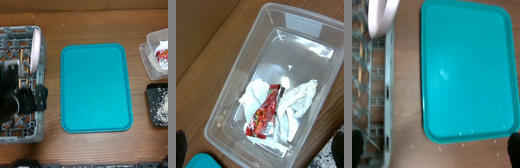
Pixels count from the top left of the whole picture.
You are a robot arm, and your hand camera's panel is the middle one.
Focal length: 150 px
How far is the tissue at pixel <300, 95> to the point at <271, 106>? around 0.069 metres
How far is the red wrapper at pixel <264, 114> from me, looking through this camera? around 0.345 metres
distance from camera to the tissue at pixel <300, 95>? around 0.345 metres
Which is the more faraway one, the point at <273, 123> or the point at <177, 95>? the point at <177, 95>
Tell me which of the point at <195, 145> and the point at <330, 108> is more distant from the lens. the point at <195, 145>
